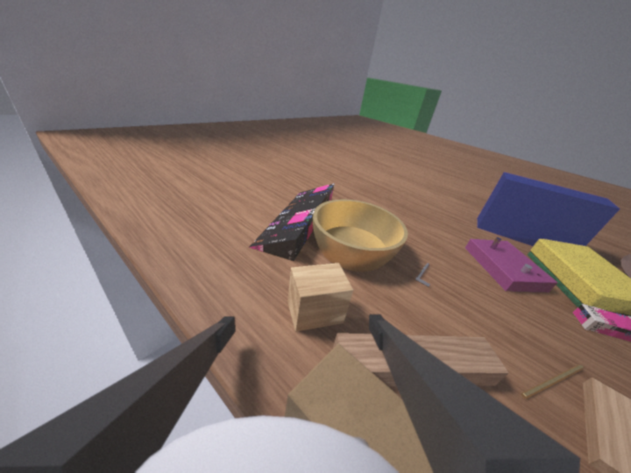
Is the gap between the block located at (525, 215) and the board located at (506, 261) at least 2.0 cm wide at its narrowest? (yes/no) Yes
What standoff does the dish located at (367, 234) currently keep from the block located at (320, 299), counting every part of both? 2.8 cm
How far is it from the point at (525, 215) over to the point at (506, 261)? 10.2 cm
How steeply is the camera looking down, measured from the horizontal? 34°
